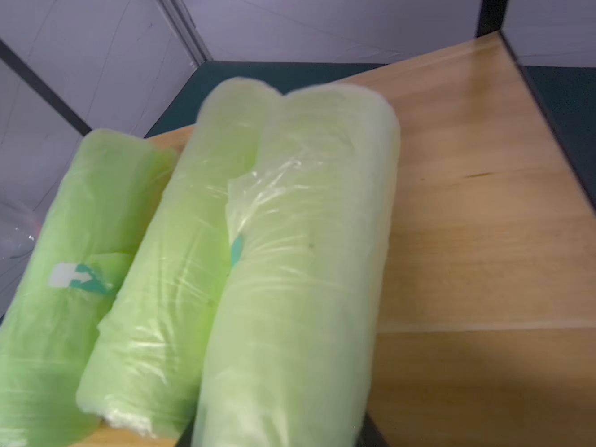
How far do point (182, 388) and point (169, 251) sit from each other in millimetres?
45

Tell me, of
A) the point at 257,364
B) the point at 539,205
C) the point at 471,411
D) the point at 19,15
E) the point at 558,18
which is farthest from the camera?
the point at 19,15

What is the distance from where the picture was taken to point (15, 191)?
1.525 feet

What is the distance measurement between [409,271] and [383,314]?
0.02 metres

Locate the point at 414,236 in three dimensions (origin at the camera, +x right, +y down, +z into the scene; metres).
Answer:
(0.047, 0.005, 0.129)

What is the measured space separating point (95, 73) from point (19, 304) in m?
0.56

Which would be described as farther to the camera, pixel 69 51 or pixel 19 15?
pixel 69 51

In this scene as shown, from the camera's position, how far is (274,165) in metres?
0.10

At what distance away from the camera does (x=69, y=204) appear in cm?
14.1

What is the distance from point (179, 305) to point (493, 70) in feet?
0.59

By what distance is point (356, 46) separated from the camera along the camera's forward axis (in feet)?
1.61

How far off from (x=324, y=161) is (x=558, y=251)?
85 millimetres

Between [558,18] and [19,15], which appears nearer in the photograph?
[558,18]

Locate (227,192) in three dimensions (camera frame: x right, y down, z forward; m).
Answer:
(-0.029, -0.012, 0.120)

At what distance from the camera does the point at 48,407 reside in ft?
0.34

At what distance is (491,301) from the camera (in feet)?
0.36

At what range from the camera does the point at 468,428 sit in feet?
0.31

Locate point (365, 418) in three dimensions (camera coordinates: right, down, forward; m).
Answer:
(0.018, 0.050, 0.083)

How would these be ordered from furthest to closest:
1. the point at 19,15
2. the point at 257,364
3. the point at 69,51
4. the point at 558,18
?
the point at 69,51, the point at 19,15, the point at 558,18, the point at 257,364

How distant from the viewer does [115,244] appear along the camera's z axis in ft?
0.44

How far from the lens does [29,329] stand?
4.30 inches

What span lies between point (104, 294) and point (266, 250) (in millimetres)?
87

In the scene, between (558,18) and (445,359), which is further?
(558,18)
